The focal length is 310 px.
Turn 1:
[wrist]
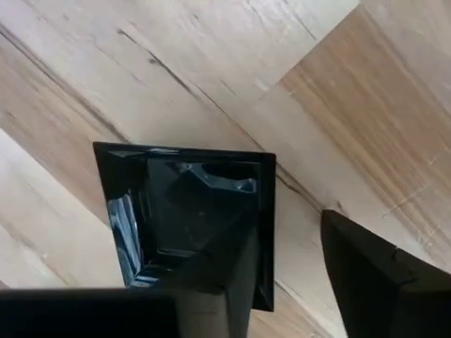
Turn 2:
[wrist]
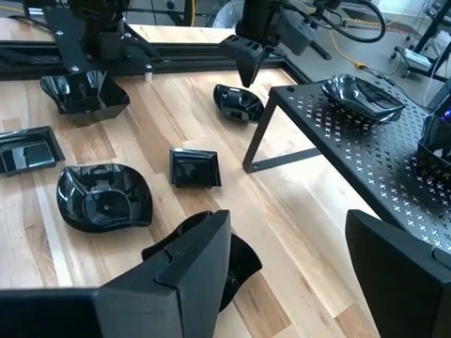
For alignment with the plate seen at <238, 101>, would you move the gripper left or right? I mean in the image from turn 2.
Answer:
left
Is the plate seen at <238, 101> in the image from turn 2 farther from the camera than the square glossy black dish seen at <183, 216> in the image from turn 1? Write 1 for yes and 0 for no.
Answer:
1
